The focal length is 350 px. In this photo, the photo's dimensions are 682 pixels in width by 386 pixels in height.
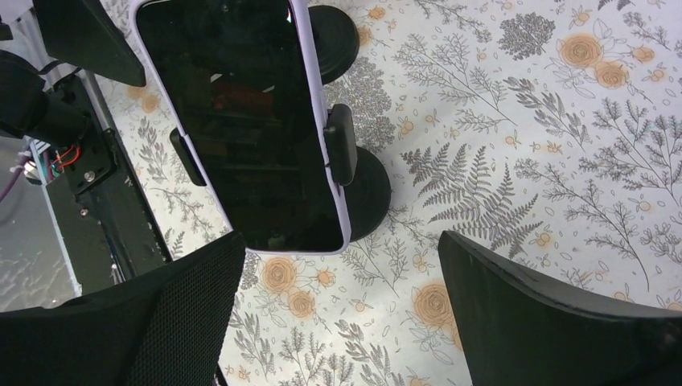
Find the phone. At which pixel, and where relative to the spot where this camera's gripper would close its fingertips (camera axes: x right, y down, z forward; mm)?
[242, 121], offset (-47, -54, 14)

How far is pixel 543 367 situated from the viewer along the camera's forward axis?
73mm

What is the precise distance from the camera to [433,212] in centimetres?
36.7

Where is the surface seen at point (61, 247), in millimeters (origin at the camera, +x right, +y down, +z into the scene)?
(-380, 68, 462)

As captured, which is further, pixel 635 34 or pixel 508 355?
pixel 635 34

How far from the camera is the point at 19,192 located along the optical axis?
1.658ft

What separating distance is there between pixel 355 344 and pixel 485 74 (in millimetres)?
326

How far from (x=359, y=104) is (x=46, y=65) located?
528 millimetres

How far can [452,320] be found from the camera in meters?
0.338

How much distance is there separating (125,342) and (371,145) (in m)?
0.351

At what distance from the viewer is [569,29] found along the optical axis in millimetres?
382

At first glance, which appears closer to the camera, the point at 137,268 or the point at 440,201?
the point at 440,201

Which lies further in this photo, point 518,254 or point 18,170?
point 18,170

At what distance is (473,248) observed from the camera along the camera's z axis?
11.9cm

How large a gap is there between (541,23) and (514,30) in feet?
0.098

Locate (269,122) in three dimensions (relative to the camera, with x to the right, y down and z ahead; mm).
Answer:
(-35, -35, 162)

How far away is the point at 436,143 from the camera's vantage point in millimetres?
384

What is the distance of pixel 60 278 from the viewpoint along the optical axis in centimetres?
45.0
